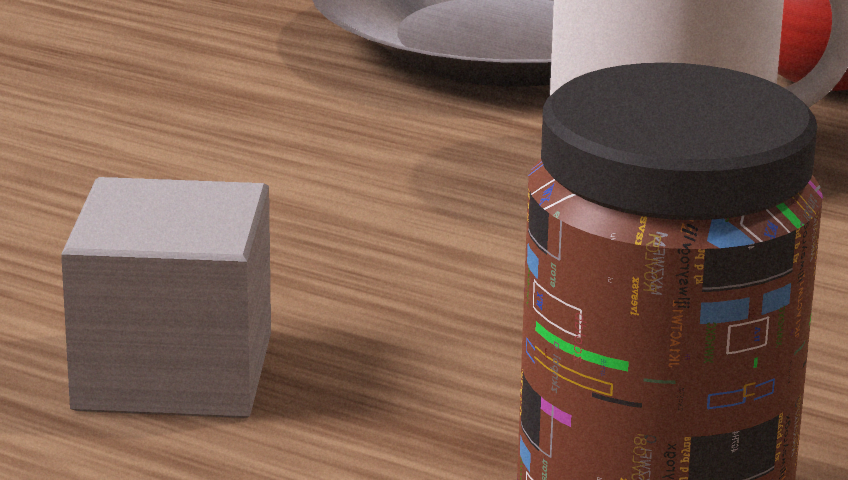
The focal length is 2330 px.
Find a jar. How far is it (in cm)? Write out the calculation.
Pixel: (668, 277)
Endpoints: (525, 268), (814, 279)
Size in pixels = √((814 − 525)² + (279 − 268)²) = 289 px
True size ≈ 6.8 cm
Distance = focal length × true size ÷ size in pixels = 2330 × 6.8 ÷ 289 = 54.8 cm
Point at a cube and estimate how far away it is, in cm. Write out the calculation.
Pixel: (168, 297)
Endpoints: (161, 413), (170, 180)
Size in pixels = √((170 − 161)² + (413 − 180)²) = 233 px
True size ≈ 6.8 cm
Distance = focal length × true size ÷ size in pixels = 2330 × 6.8 ÷ 233 = 68.0 cm
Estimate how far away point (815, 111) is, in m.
0.864
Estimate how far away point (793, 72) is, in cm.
86.7
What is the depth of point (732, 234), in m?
0.530
